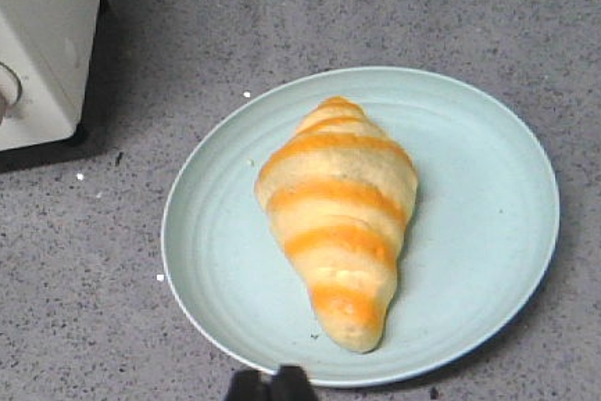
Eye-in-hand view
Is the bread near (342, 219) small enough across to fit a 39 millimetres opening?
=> nope
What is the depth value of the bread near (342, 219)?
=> roughly 324 millimetres
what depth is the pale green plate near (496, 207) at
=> roughly 355 millimetres
